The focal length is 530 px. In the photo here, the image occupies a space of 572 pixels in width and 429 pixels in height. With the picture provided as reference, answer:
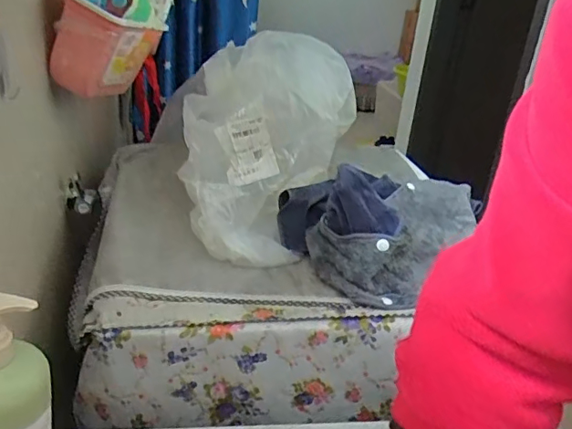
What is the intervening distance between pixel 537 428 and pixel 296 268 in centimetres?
36.8

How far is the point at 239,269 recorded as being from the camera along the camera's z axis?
666 millimetres

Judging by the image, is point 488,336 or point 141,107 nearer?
point 488,336

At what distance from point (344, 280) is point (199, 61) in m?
1.018

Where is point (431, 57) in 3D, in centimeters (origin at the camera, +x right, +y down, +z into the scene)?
(69.9, -75.4, 257.0)

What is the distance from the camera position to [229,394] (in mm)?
598

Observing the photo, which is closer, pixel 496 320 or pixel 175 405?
pixel 496 320

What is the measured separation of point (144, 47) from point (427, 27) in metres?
2.141

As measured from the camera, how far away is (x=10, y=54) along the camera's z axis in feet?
1.830

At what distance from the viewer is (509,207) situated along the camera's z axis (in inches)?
12.63

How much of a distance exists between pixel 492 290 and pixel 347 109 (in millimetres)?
498

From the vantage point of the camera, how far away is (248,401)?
606 millimetres

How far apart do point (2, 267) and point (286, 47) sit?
1.788 feet

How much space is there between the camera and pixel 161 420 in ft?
1.966

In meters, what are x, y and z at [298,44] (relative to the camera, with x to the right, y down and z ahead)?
(0.017, -0.228, 0.713)

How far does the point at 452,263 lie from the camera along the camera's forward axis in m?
0.363

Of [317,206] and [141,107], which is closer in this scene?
[317,206]

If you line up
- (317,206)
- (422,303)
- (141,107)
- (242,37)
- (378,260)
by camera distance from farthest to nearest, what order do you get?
1. (242,37)
2. (141,107)
3. (317,206)
4. (378,260)
5. (422,303)

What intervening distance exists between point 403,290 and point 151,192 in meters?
0.425

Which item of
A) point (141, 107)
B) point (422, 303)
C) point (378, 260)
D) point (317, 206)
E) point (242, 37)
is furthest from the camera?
point (242, 37)

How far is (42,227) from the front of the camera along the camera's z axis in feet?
2.625

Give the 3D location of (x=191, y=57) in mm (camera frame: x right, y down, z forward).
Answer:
(-251, -416, 1404)

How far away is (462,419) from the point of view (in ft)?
1.147
